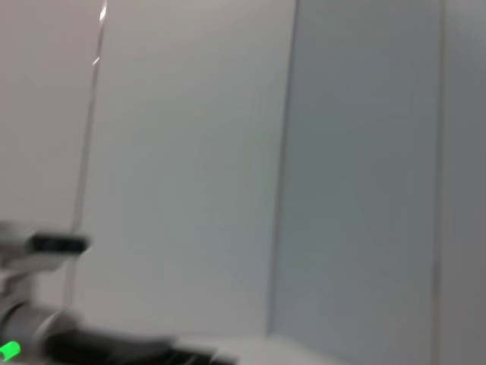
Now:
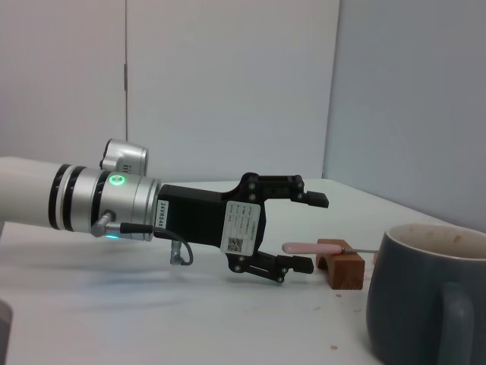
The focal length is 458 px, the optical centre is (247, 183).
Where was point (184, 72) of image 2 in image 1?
[136, 228]
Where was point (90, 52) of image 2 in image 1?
[44, 206]
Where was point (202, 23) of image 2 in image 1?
[157, 184]
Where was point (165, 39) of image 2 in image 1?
[120, 197]
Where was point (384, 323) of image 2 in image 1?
out of view
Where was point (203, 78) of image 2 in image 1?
[154, 234]
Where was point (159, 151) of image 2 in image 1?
[100, 307]
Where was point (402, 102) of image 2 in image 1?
[340, 265]
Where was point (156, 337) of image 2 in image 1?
out of view
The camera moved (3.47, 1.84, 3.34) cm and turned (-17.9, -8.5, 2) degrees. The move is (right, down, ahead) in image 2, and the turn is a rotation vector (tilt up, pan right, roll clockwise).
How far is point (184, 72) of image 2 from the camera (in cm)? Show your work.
Same point in image 1: (136, 228)
Lens distortion: small
Corrected for the turn = (136, 228) rotated by (17.9, 8.5, -2) degrees = (204, 86)
Shift in x = 204 − 184 = 20 px
Pixels from centre = 204 − 247 = -43 px
Depth = (focal length × move right − pixels from centre × move ahead) / shift = (458 × 3.47 − (-43) × 3.34) / 20 = (1589.26 − (-143.62)) / 20 = 1732.88 / 20 = 86.6 cm
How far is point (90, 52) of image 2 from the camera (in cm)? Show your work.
Same point in image 1: (44, 206)
Lens distortion: small
Corrected for the turn = (44, 206) rotated by (17.9, 8.5, -2) degrees = (115, 68)
Shift in x = 115 − 90 = 25 px
Pixels from centre = 115 − 247 = -132 px
Depth = (focal length × move right − pixels from centre × move ahead) / shift = (458 × 3.47 − (-132) × 3.34) / 25 = (1589.26 − (-440.88)) / 25 = 2030.14 / 25 = 81.2 cm
